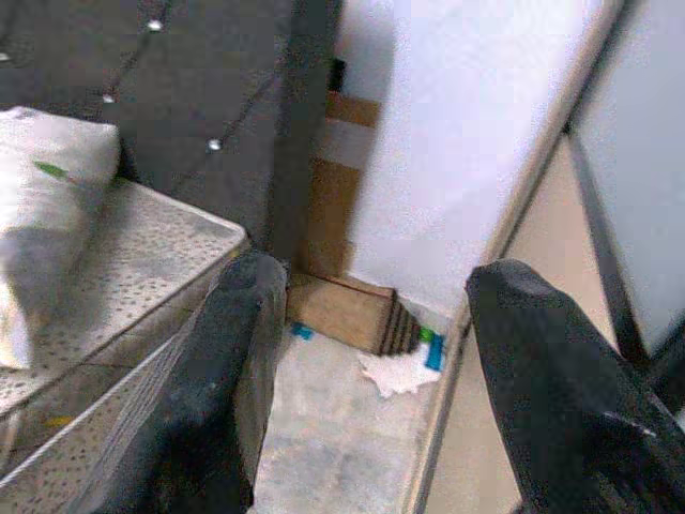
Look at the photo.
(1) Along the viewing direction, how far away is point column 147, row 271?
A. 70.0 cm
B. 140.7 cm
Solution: A. 70.0 cm
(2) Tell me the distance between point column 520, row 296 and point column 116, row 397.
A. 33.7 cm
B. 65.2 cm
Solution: B. 65.2 cm
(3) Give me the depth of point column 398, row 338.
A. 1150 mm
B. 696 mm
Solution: A. 1150 mm
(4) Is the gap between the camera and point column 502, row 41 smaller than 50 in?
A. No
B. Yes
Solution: B. Yes
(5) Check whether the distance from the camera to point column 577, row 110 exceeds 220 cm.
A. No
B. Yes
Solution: A. No
